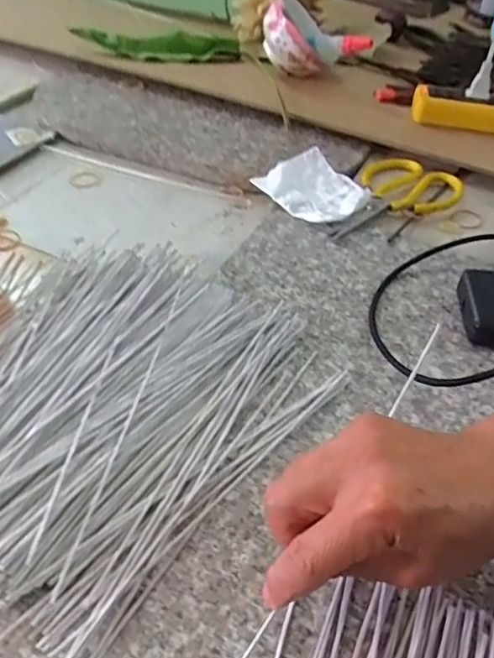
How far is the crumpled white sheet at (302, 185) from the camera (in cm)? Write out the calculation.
Opposite edges: (249, 180), (370, 195)
Actual span ≈ 12.7 cm
Span in the image = sqrt((370 - 249)^2 + (195 - 180)^2) = 122 px
Focal length ≈ 540 px
Distance = focal length * actual span / span in the image = 540 * 12.7 / 122 = 56.2 cm
